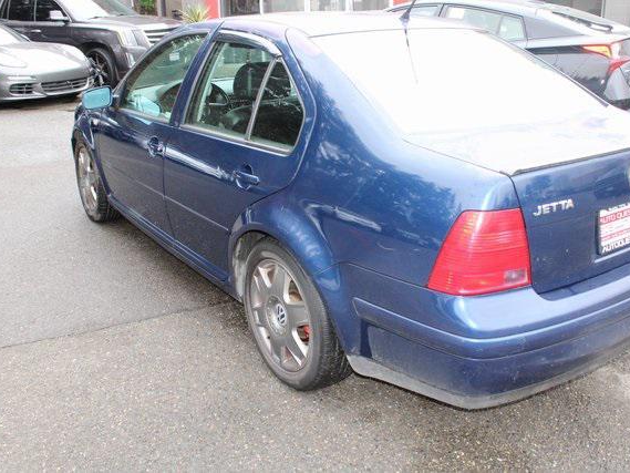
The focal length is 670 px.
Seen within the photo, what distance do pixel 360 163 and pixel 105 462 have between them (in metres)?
1.47

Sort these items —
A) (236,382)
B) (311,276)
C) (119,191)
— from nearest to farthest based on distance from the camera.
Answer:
(311,276), (236,382), (119,191)

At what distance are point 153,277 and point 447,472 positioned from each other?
7.93 ft

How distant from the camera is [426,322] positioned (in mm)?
2238

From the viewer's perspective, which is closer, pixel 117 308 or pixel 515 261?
pixel 515 261

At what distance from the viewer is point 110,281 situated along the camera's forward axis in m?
4.20

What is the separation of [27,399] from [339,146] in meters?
1.77

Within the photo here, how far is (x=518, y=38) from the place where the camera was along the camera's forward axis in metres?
7.01

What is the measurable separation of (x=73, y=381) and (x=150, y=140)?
141 centimetres

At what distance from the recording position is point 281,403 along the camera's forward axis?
291 centimetres

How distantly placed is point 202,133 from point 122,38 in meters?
8.56

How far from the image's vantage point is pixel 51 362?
326 centimetres

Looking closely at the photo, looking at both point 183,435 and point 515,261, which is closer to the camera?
point 515,261

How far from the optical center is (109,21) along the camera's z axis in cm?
1148

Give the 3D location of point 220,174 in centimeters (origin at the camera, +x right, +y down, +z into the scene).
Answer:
(-44, -29, 315)

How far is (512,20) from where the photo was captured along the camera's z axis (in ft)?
23.3

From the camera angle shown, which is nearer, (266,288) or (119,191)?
(266,288)

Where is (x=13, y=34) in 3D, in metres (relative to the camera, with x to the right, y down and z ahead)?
(-4.99, -3.34, 11.17)

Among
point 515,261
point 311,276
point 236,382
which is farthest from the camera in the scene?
point 236,382

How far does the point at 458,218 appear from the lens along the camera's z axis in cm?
214

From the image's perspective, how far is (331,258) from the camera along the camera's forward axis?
253 cm

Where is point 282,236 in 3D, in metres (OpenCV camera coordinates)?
(-0.13, 0.00, 2.71)

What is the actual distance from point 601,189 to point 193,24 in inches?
97.6
